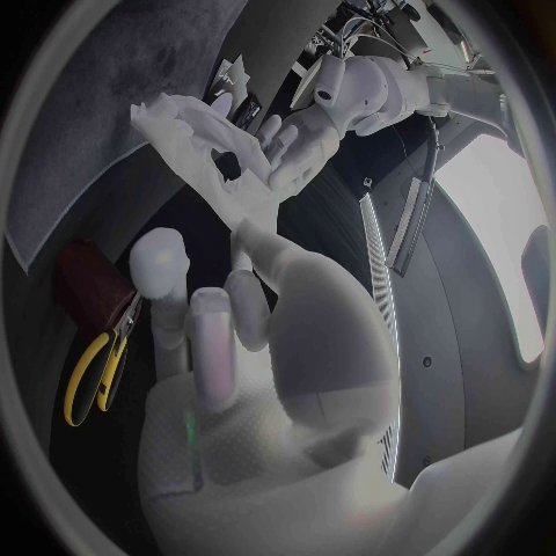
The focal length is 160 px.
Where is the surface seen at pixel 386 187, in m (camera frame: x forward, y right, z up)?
(1.769, 1.639, 1.052)

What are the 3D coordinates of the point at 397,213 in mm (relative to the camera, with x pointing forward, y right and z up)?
(1507, 1542, 634)

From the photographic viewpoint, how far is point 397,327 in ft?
3.648

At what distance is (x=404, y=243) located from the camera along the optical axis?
495mm

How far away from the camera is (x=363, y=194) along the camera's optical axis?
2144 millimetres

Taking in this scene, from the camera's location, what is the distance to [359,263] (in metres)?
1.559

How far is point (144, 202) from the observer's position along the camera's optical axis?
8.53 inches

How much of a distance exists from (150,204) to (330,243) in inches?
54.65

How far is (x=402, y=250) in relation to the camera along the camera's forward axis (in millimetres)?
502

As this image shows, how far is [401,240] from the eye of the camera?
512 millimetres

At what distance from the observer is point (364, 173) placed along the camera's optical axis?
202.2 centimetres

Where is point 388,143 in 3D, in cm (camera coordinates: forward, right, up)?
(167.5, 178.5, 166.9)

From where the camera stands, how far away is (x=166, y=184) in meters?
0.255

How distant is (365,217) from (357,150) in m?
0.943
